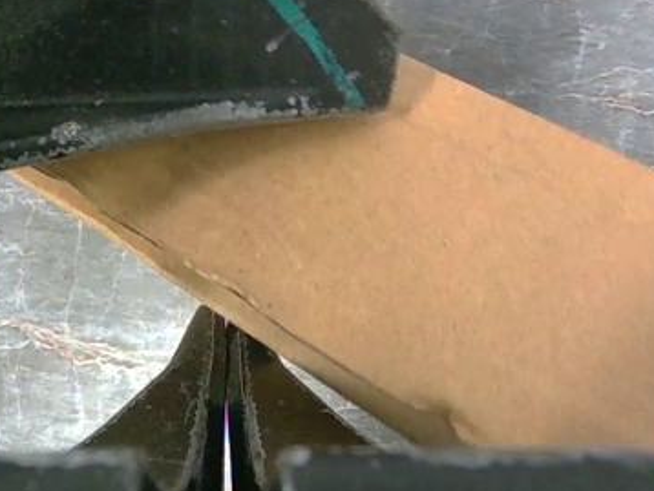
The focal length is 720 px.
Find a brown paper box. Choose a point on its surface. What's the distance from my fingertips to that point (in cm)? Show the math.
Where the fingertips would meet: at (225, 327), depth: about 14.9 cm
Brown paper box: at (472, 267), depth: about 9.7 cm
Ahead = object depth - fingertip depth = 9.7 - 14.9 = -5.2 cm
Right of the fingertips: about 3.4 cm
Down from the fingertips: about -1.5 cm
Distance = sqrt(ahead^2 + right^2 + down^2) = sqrt((-5.2)^2 + 3.4^2 + (-1.5)^2) = 6.4 cm
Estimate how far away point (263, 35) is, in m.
0.088
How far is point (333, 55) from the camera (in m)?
0.093
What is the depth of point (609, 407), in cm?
9.0
